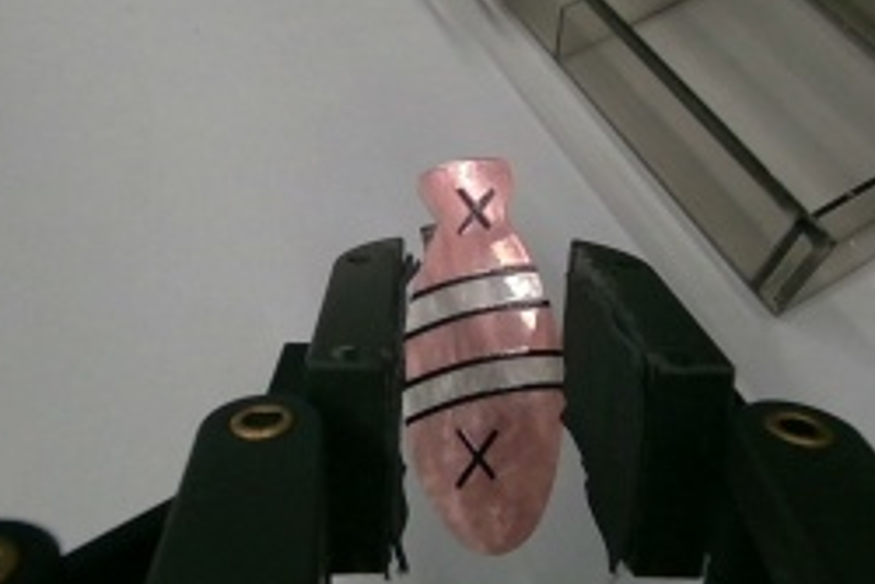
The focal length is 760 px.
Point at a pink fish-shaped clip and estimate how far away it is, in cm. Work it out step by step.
Location: (484, 358)
Edge pixels: (483, 162), (483, 550)
Apparent size = 550 - 162 = 388 px
Real size ≈ 4.8 cm
Distance = focal length · real size / apparent size = 760 · 4.8 / 388 = 9.4 cm
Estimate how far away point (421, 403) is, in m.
0.093
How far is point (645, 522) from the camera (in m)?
0.071
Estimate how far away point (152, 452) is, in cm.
14.9
